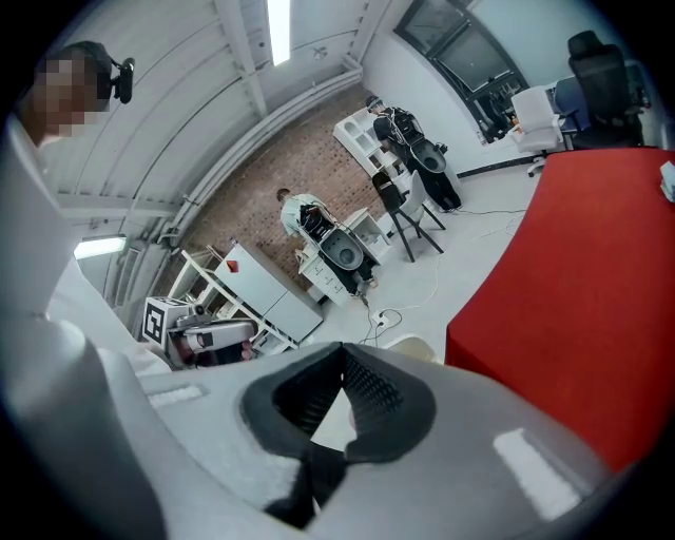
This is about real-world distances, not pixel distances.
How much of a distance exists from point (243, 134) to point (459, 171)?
3579 millimetres

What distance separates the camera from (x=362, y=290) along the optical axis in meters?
2.050

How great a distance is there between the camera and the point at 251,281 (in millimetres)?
1796

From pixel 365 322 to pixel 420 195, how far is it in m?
1.322

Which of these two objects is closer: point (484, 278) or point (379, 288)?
point (484, 278)

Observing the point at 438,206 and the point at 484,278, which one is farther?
the point at 438,206

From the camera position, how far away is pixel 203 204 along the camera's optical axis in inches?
71.71

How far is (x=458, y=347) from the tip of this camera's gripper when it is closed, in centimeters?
19.4

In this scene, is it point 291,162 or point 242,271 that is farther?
point 291,162

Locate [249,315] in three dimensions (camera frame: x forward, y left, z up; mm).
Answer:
(1851, 1195, -655)

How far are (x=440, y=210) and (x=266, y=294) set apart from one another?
263.5 centimetres

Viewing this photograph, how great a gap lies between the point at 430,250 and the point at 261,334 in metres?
2.403

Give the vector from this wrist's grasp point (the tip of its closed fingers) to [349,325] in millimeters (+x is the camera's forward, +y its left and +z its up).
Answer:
(1601, -100, -615)

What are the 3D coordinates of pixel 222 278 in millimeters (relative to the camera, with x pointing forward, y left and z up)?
(1699, 1478, -166)

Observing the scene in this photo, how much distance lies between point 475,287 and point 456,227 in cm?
88.8

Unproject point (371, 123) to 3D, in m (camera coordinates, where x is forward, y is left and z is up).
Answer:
(1.929, -0.464, 2.163)

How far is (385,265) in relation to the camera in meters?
2.094

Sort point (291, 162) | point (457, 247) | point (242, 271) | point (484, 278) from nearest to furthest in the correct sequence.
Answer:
point (484, 278)
point (457, 247)
point (242, 271)
point (291, 162)

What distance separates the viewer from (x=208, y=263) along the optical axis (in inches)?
82.39

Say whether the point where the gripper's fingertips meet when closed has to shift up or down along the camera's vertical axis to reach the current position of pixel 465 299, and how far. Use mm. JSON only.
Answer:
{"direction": "down", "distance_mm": 182}

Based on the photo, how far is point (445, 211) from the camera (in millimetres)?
1889

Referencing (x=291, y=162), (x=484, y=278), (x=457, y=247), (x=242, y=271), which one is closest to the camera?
(x=484, y=278)

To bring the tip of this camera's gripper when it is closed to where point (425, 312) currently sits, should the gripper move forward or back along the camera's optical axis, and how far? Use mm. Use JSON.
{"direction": "forward", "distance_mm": 1018}

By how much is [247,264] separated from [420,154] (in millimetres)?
2405

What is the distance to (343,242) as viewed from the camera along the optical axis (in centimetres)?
160.1

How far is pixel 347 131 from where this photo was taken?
1927mm

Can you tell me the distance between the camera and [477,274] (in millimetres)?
980
